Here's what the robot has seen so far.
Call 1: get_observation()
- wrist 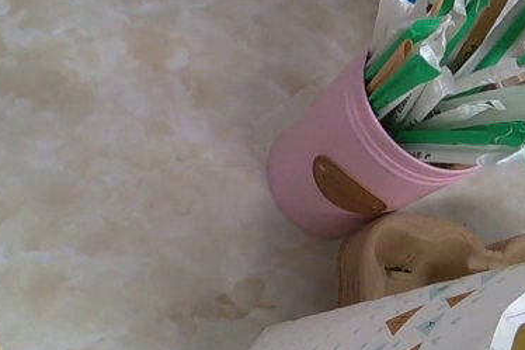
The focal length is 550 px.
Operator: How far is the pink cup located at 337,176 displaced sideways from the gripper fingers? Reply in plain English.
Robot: For the pink cup located at 337,176: 0.055 metres to the right.
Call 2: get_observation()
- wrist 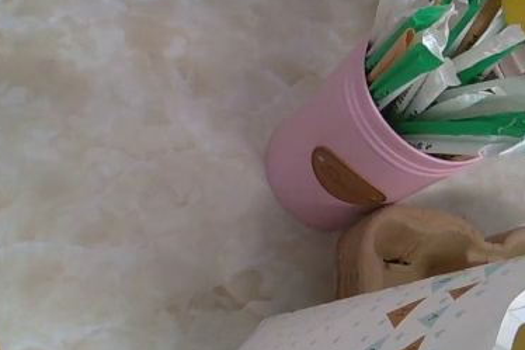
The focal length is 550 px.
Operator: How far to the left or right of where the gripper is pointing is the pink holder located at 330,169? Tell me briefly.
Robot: Maybe 0.050 metres to the right.
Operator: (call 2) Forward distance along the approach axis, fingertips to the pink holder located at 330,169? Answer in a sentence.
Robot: I'd say 0.254 metres.
